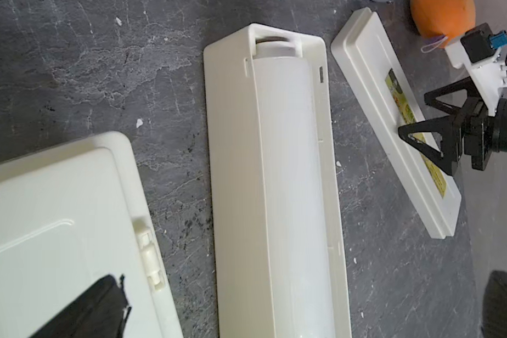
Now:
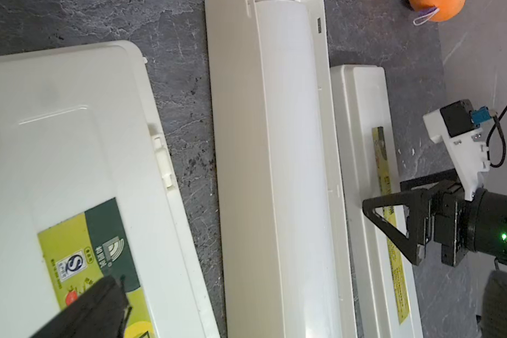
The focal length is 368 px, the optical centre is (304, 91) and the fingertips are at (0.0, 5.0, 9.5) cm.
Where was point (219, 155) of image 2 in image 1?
[216, 215]
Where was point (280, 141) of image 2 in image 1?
[278, 208]
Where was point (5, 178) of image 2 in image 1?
out of view
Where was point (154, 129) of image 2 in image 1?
[142, 223]
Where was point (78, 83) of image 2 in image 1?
[58, 198]
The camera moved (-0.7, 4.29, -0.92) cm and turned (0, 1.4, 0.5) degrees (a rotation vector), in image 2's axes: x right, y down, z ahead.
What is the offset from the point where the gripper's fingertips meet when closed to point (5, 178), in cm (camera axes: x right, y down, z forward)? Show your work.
Same point in image 1: out of view, so can't triangulate
Depth by eye: about 13.1 cm
Right of the camera: about -10.6 cm
Down from the camera: about 2.9 cm
Offset = (right, down, depth) - fingertips = (-10.6, 2.9, 13.1) - (0.0, 5.0, 9.5) = (-10.6, -2.1, 3.6) cm
Between the fingers? no
